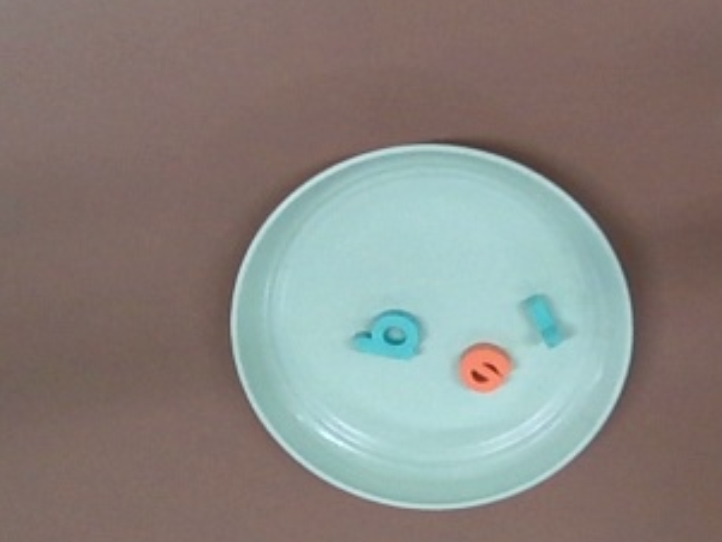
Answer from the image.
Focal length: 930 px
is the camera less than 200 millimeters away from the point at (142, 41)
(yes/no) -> No
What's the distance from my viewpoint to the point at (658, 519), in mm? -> Estimated at 507 millimeters.
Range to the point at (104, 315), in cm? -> Maybe 50.9 centimeters.
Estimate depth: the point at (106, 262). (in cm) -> It's about 49.8 centimeters away.
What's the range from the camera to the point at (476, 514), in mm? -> The point at (476, 514) sits about 522 millimeters away.
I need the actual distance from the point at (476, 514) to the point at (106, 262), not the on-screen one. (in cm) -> They're about 24.1 centimeters apart.
